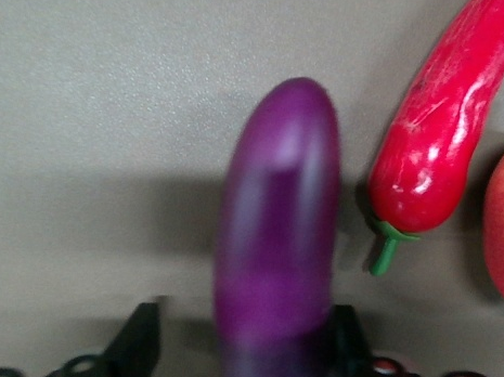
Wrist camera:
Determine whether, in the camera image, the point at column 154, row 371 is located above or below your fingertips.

below

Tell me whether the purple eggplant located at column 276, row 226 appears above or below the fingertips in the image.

above

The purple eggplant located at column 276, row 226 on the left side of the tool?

no

